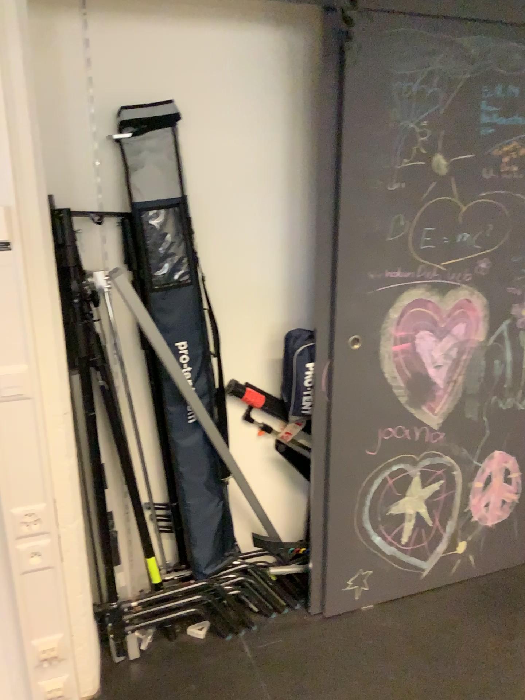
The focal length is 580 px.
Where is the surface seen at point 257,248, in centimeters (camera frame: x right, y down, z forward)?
(-2, -32, 200)

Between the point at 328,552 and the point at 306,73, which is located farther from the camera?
the point at 328,552

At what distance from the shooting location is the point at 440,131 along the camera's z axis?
1.78m

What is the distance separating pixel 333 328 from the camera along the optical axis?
6.06 feet

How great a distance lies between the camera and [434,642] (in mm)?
2025

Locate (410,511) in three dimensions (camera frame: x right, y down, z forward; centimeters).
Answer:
(55, 63, 216)

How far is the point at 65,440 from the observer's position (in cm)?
160

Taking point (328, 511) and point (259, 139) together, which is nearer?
point (259, 139)

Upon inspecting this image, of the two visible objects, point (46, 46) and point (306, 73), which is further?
point (306, 73)

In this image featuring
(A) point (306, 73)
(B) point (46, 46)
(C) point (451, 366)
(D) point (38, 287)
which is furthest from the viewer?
(C) point (451, 366)

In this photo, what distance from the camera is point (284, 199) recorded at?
1.99 m

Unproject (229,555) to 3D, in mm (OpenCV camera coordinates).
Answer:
(-117, 787, 2145)

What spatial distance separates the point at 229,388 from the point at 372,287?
63 cm

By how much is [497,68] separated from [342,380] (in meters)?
1.08

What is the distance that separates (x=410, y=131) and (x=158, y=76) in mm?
775

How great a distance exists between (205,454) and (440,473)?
888mm

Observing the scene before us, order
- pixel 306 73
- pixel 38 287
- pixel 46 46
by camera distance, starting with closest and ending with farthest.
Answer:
pixel 38 287, pixel 46 46, pixel 306 73

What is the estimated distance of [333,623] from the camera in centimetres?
212

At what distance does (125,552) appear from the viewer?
2062mm

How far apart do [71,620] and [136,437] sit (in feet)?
1.94

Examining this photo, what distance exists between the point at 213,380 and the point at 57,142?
2.93ft

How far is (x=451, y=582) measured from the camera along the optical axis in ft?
7.58

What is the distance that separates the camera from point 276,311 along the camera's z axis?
2092mm
